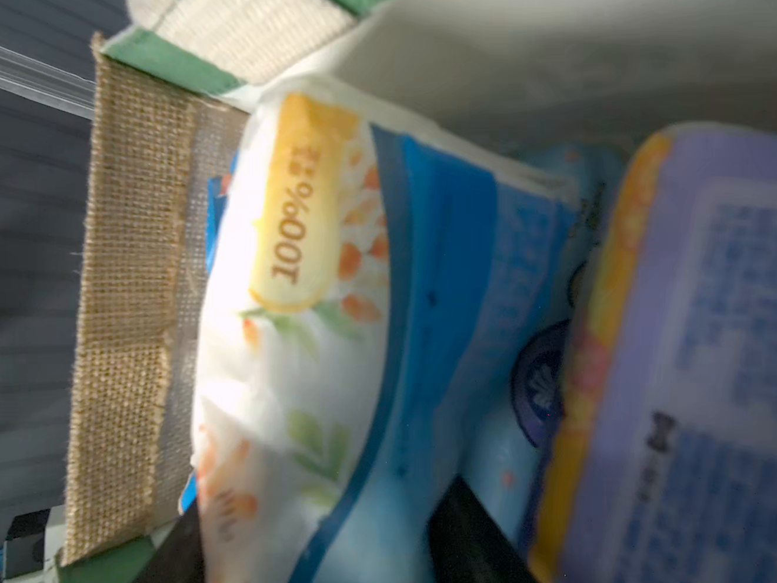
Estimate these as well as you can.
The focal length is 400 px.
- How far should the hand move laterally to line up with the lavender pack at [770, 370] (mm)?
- right 60 mm
